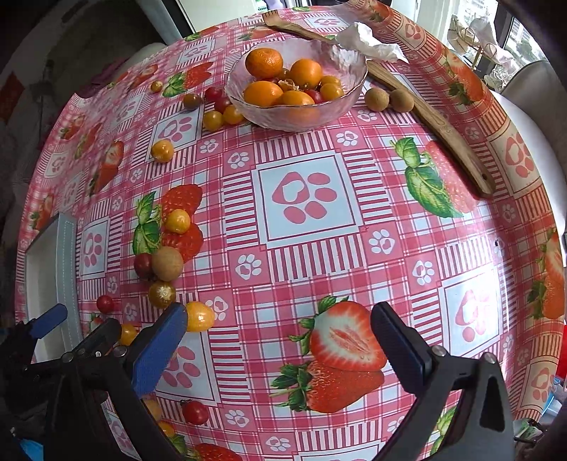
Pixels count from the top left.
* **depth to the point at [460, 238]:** 0.130 meters
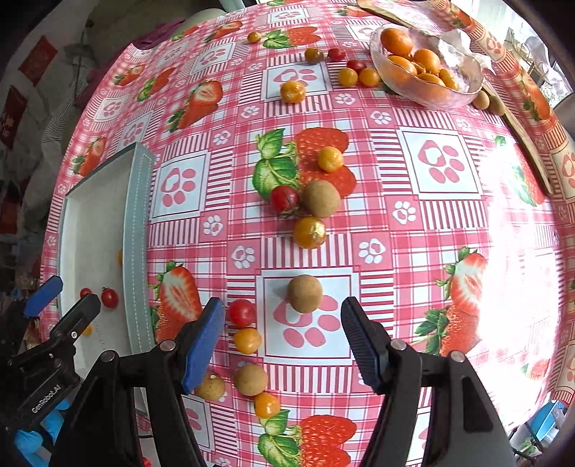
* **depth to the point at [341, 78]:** 0.169 meters
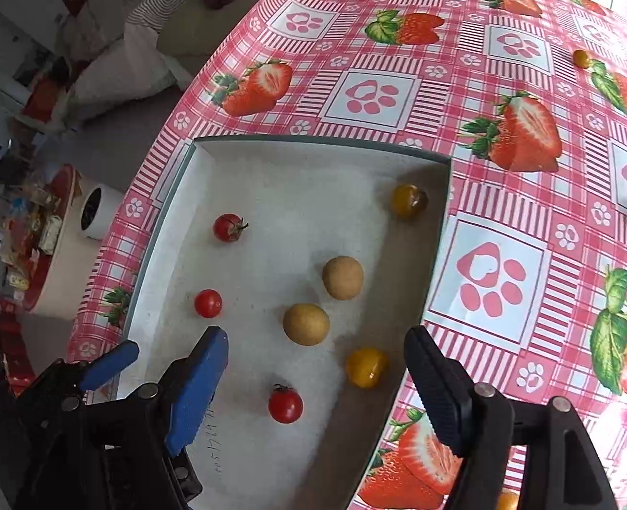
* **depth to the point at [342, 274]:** 0.164 meters
